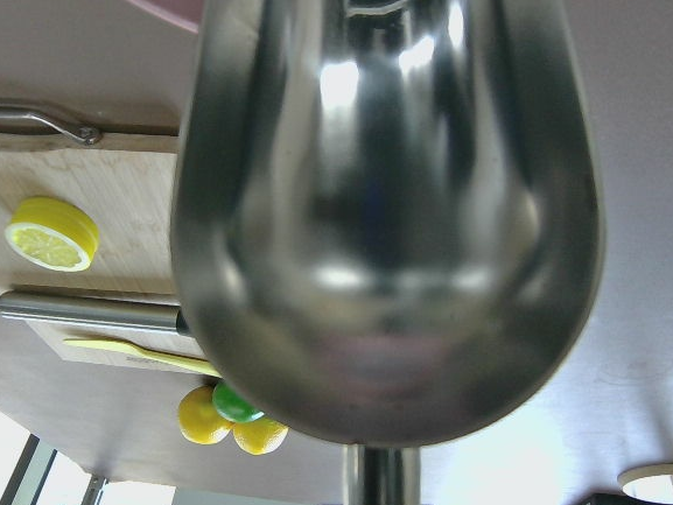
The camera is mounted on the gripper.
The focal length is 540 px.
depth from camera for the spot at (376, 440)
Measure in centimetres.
11.5 cm

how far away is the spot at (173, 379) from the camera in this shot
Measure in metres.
0.652 m

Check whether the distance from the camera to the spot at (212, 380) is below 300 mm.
no

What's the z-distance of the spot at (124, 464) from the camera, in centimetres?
104.2 cm

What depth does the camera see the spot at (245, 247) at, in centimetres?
11.1 cm

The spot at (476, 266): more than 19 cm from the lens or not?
no

